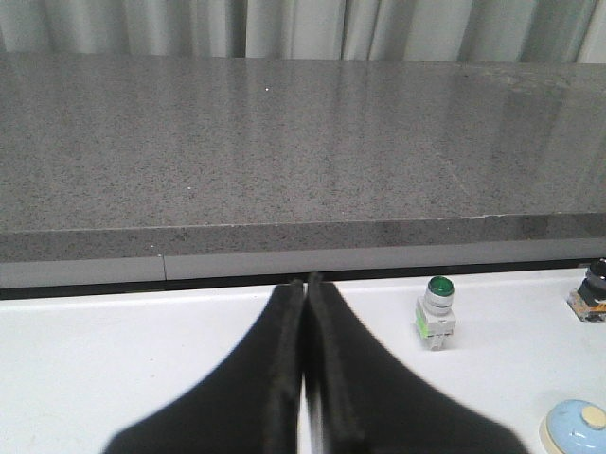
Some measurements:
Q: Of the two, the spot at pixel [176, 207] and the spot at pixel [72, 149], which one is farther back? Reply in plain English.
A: Comparing the spot at pixel [176, 207] with the spot at pixel [72, 149], the object at greater depth is the spot at pixel [72, 149].
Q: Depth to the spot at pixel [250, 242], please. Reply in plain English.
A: In camera coordinates, the spot at pixel [250, 242] has a depth of 52.1 cm.
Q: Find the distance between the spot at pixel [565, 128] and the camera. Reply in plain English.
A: The distance between the camera and the spot at pixel [565, 128] comes out to 78.3 cm.
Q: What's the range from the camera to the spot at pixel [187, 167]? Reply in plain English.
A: The spot at pixel [187, 167] lies at roughly 60.8 cm from the camera.
